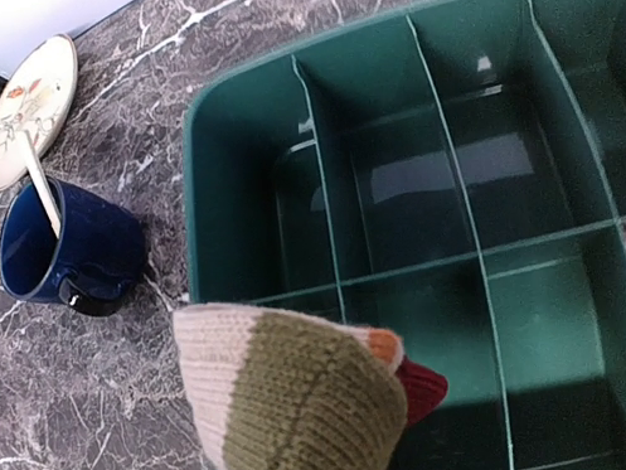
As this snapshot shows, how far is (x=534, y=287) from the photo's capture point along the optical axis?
0.209 meters

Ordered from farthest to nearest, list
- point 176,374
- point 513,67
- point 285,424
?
point 176,374 > point 513,67 > point 285,424

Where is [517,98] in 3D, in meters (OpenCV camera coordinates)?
(0.123, -0.083, 0.233)

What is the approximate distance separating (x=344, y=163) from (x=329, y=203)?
59 mm

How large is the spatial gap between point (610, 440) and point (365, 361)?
0.203 m

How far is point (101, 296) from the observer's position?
0.259 meters

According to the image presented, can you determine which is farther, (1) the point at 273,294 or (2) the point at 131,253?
(2) the point at 131,253

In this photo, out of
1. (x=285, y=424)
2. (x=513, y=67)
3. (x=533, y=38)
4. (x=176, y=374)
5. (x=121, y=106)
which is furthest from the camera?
(x=121, y=106)

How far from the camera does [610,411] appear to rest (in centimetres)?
17.5

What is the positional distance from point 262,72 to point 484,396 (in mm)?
203

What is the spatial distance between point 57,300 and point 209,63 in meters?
0.223

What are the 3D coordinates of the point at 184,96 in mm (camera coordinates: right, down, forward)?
(-106, -117, 339)

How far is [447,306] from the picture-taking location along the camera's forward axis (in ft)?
0.730

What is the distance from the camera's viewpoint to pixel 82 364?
316mm

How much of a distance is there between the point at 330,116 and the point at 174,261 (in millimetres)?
154

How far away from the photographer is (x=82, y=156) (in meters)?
0.377

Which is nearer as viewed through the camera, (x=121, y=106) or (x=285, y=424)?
(x=285, y=424)

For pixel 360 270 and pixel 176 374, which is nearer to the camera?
pixel 360 270

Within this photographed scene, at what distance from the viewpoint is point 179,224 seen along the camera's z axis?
307 mm

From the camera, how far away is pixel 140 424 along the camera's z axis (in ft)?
0.920

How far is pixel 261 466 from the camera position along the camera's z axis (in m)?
0.059

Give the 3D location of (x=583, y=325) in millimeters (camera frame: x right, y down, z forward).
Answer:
(143, 45, 194)

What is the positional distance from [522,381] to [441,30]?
0.594 ft
